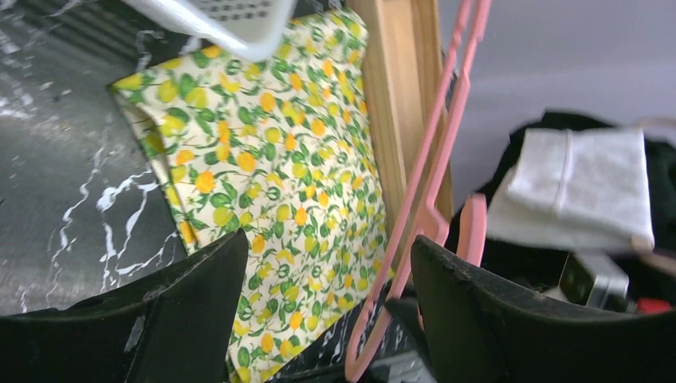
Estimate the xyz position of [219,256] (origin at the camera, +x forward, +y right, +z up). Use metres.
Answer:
(0.112, -0.037, -0.020)

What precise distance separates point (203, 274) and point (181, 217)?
0.257m

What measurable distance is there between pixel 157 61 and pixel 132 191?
0.117 m

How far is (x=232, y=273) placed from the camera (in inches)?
4.96

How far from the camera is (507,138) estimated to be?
34.59 inches

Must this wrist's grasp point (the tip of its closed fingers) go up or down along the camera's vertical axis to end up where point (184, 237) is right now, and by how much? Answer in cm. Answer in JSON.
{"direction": "down", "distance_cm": 2.4}

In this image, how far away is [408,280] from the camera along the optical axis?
28.0 cm

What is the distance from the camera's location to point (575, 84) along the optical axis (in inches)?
32.58

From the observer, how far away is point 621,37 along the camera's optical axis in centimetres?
71.8

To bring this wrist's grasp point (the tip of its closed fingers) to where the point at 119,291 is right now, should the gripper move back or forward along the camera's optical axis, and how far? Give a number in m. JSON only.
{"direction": "back", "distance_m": 0.068}

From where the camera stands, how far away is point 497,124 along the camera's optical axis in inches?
35.55

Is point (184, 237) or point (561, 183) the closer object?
point (184, 237)

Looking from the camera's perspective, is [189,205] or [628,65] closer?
[189,205]

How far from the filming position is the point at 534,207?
1.586ft

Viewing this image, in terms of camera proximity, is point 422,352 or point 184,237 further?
point 184,237

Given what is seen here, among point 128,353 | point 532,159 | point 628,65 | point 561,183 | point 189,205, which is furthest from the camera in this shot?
point 628,65

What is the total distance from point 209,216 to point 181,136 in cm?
8.7

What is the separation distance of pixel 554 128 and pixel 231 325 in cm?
76.2

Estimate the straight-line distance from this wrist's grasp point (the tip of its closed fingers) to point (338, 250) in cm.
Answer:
38.6

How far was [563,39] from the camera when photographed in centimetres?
75.2

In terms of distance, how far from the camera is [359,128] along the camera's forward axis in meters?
0.556

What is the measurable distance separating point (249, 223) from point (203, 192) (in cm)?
7.1

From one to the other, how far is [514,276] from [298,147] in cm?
40.6

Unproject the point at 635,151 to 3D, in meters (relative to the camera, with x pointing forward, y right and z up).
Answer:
(0.538, 0.481, 0.069)

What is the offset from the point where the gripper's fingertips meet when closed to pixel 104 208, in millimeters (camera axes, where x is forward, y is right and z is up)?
(131, -184, 6)

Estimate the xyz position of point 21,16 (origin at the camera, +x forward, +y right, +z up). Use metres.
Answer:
(0.232, -0.211, 0.121)

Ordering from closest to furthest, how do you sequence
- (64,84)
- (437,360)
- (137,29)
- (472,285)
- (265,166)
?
(472,285), (437,360), (64,84), (137,29), (265,166)
